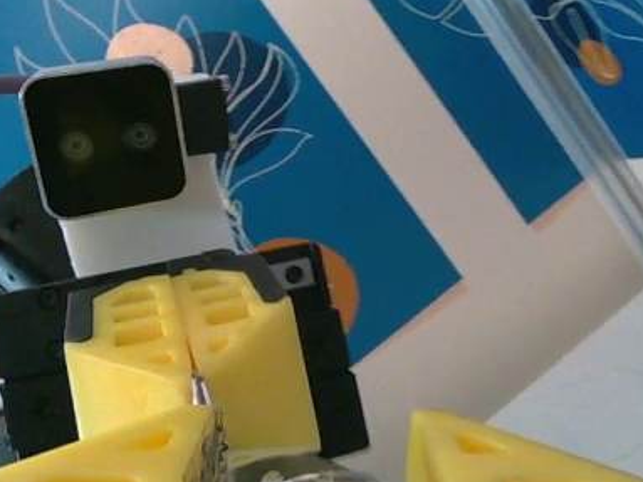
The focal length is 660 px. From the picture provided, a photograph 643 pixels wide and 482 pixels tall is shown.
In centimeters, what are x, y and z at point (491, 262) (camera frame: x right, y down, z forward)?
(21.4, 2.7, 84.4)

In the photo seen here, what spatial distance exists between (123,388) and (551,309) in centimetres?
81.1

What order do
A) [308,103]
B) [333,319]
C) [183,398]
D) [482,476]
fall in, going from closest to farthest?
1. [482,476]
2. [183,398]
3. [333,319]
4. [308,103]

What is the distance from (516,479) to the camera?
0.238 feet

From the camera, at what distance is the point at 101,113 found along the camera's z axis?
0.604ft

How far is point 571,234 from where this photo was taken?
86.1cm

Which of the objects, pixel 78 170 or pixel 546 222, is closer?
pixel 78 170

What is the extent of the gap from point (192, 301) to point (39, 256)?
0.454 feet

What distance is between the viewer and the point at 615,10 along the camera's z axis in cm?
66.3

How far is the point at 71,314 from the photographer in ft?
0.508

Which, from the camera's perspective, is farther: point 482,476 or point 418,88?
point 418,88

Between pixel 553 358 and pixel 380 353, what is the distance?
0.231 meters

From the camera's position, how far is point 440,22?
80.9 cm

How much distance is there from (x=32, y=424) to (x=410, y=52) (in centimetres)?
70.9

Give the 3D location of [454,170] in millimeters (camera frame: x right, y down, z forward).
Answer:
(166, -89, 827)

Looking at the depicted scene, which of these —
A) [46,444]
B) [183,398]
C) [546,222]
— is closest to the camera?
[183,398]

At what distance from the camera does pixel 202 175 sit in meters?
0.204

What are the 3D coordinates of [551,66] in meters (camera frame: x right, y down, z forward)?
(0.284, -0.216, 0.808)

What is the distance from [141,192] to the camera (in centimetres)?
19.3

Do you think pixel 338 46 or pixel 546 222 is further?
pixel 546 222

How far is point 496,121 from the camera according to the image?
83.1 centimetres

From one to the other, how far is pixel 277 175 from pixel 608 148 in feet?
1.369

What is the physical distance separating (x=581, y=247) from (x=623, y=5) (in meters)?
0.327
